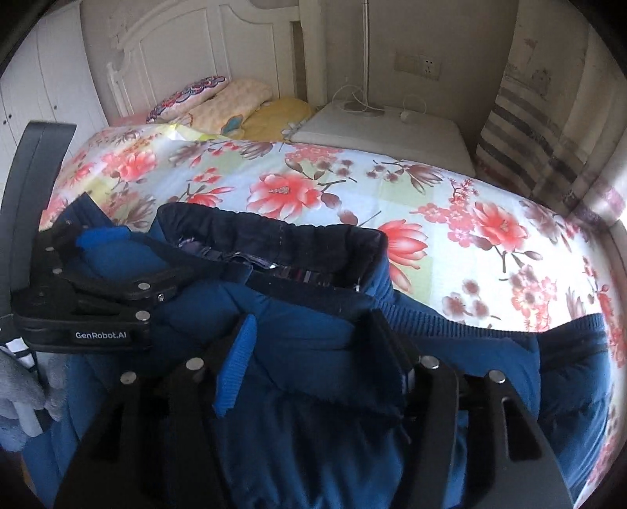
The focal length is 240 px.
**Question:** Next, the distance between the flowered bedspread at (x=313, y=188) and the dark collar at (x=274, y=243).
**Answer:** approx 94 millimeters

**Question:** How far does pixel (x=143, y=215) lie from the point of view of this shot?
**Answer:** That's 243 millimeters.

**Question:** Find the distance between pixel (x=174, y=421) and pixel (x=446, y=316).
**Answer:** About 173 millimeters.

**Question:** does the dark collar at (x=274, y=243) sit further than 100 millimeters away from the lens
Reply YES or NO.
**Answer:** YES

**Question:** Distance to the flowered bedspread at (x=313, y=188) exceeds distance to pixel (x=174, y=421) by how much?
**Answer:** It's 199 millimeters farther away.

**Question:** Along the viewing direction, how far away is pixel (x=473, y=235)?
**Answer:** Estimated at 198 millimeters.

